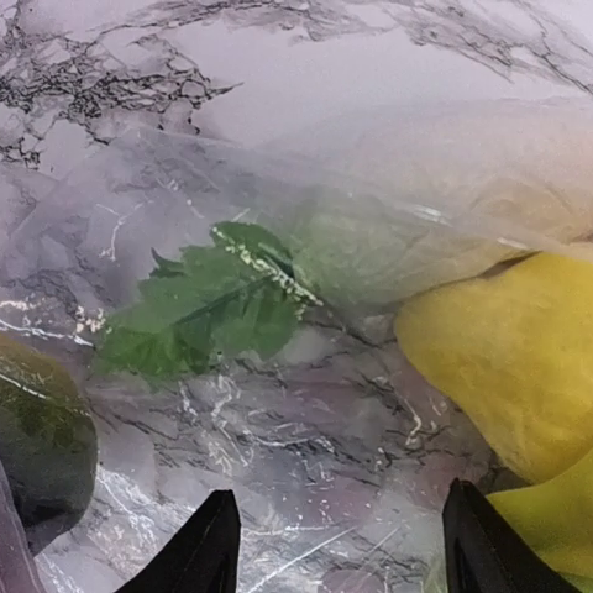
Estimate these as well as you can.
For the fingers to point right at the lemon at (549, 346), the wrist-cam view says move up.
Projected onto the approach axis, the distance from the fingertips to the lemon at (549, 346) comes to 0.016m.
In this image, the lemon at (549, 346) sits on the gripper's right.
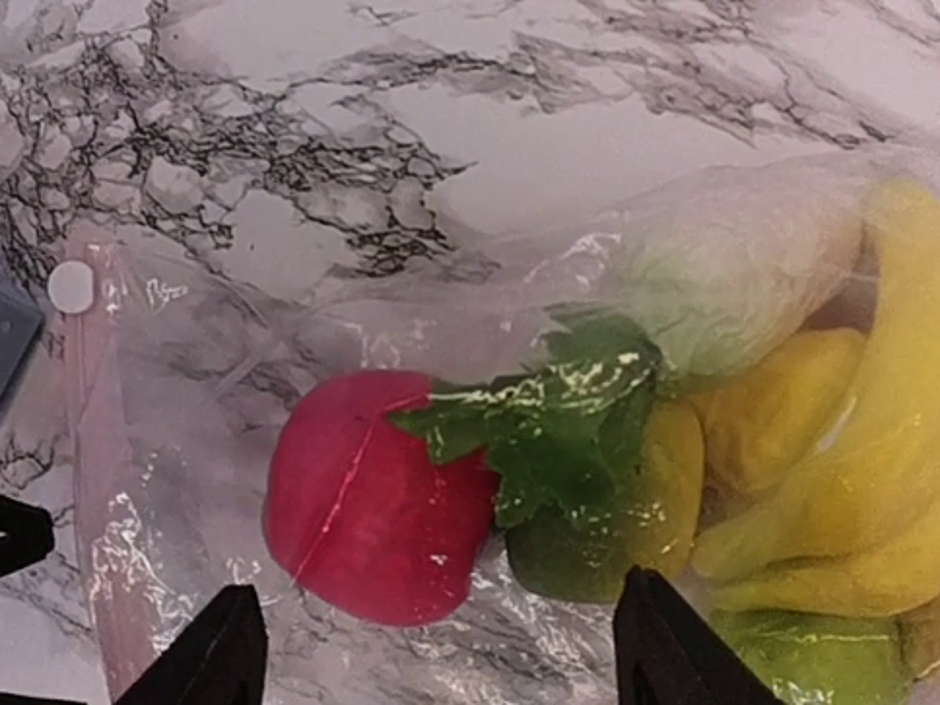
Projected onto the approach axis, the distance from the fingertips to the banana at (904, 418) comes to 0.032m.
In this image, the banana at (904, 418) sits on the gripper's right.
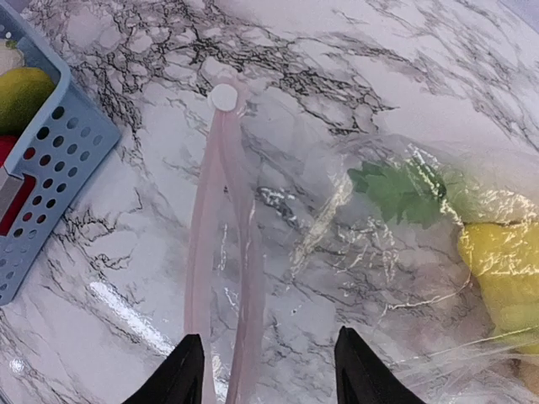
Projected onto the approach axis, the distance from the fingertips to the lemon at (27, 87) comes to 0.113m.
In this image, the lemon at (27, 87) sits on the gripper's left.
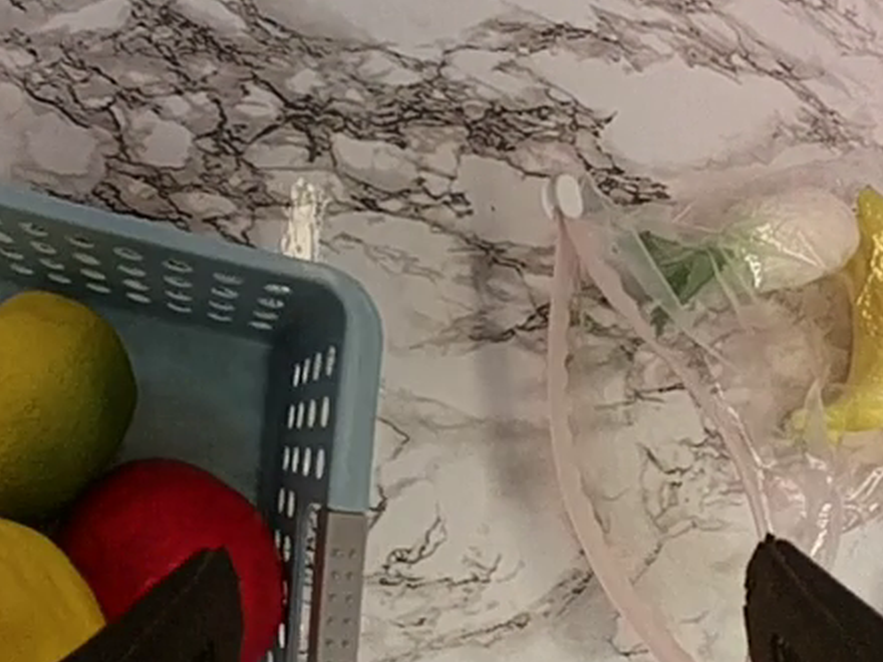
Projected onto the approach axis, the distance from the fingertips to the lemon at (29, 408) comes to 0.050m.
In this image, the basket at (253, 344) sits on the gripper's left.
